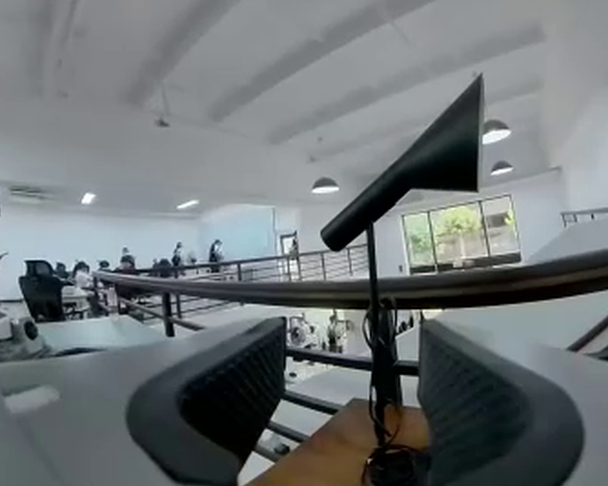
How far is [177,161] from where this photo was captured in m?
5.175

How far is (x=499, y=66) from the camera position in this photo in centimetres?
316.2

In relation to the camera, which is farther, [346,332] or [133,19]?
[346,332]

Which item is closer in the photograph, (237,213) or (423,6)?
(423,6)

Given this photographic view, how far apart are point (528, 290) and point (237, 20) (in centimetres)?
367.1

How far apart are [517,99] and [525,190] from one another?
2.299 m

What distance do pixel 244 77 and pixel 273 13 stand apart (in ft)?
4.379

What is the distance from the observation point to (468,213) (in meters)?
6.040

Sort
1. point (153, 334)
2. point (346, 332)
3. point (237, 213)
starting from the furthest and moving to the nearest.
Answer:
point (237, 213)
point (346, 332)
point (153, 334)

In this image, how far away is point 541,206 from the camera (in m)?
4.868

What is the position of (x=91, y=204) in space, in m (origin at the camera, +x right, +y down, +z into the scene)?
(-4.444, -0.608, 5.158)

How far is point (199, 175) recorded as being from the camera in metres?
5.386

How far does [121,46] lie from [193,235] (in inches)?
157.65

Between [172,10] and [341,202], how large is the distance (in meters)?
5.313

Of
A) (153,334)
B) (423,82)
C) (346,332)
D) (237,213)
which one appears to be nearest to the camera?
(153,334)

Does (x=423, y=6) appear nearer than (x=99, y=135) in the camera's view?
Yes

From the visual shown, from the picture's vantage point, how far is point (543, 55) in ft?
8.900

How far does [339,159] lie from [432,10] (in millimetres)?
4224

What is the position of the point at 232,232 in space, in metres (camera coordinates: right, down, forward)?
(-1.640, -0.224, 6.333)

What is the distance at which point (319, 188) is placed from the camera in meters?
5.366

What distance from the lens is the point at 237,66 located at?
137.37 inches

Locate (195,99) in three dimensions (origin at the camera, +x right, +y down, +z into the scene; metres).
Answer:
(-1.906, -2.334, 4.176)

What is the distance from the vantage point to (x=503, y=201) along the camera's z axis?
5.480m
